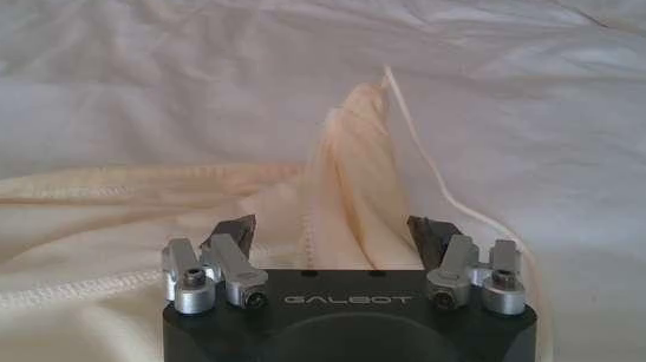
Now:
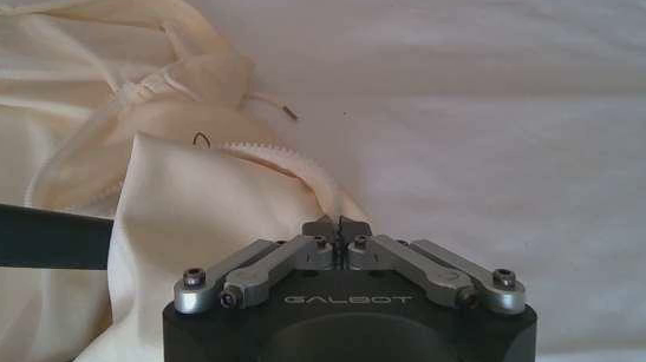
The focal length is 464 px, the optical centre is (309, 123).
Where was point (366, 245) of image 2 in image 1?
moved
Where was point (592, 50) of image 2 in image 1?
out of view
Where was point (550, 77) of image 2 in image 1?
out of view
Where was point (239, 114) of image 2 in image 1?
out of view
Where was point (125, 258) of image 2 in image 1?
out of view
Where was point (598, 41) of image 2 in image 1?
out of view
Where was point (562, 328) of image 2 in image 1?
out of view
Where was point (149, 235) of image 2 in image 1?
out of view
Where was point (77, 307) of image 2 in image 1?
out of view
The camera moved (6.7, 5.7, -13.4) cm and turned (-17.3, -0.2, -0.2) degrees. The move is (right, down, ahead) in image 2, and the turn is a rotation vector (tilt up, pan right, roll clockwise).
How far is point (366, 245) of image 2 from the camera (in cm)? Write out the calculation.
Match in image 1: it moved, so can't triangulate
Depth ≈ 16.2 cm
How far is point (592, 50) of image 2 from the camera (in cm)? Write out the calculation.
Match in image 1: out of view, so can't triangulate
Depth ≈ 38.9 cm
